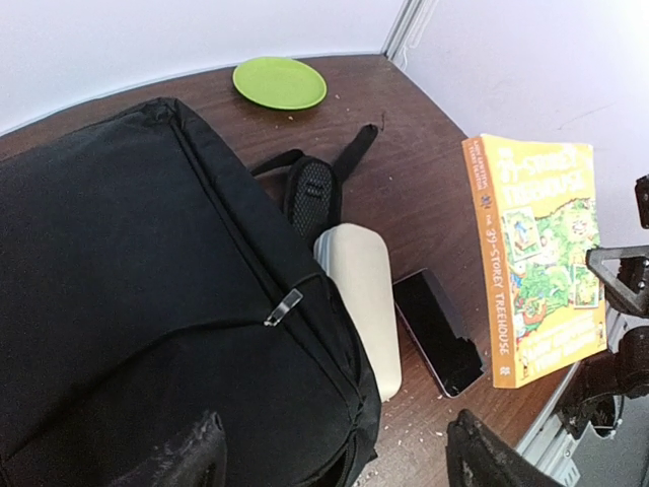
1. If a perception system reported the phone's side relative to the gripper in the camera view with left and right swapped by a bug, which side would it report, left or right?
Left
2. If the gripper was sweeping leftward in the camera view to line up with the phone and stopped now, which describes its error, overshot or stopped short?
Overshot
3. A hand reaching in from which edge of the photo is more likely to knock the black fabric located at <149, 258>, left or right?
Left
